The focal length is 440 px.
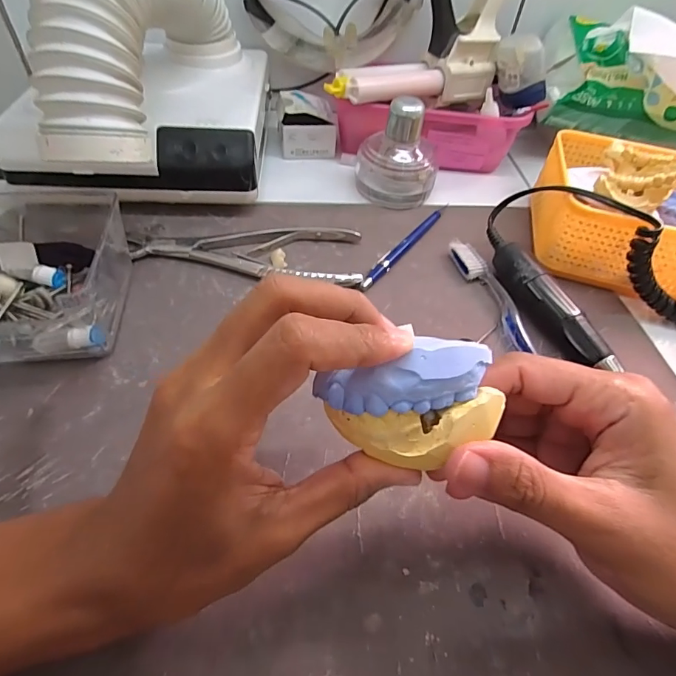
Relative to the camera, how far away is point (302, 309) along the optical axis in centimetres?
15.1

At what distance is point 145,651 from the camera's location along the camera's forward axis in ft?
0.617

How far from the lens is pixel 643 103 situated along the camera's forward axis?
1.339 ft

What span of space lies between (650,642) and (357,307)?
203mm

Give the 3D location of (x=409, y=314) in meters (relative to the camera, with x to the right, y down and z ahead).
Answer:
(0.052, -0.018, 0.315)

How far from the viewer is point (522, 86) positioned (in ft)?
1.268

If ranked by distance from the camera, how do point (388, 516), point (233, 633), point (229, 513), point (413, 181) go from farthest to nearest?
point (413, 181), point (388, 516), point (233, 633), point (229, 513)

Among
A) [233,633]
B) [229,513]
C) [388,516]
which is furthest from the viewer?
[388,516]

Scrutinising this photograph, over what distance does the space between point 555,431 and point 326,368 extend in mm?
121

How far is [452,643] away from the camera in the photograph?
19.8 cm

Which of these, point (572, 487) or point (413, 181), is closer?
point (572, 487)

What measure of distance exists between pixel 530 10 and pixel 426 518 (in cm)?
66.2

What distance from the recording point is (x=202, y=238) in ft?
1.124

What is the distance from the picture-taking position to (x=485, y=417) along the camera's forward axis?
160mm

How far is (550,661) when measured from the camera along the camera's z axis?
19.7 centimetres

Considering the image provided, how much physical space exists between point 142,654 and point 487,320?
0.267 m

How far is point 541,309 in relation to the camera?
0.301 m

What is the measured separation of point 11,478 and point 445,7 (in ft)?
1.521

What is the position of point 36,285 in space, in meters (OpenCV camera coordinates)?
(-0.197, -0.035, 0.286)

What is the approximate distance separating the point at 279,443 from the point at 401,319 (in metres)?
0.121

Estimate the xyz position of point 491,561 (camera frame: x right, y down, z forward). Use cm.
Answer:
(7.4, 10.7, 21.9)

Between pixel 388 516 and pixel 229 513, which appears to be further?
pixel 388 516

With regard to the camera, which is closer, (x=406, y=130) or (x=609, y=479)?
(x=609, y=479)
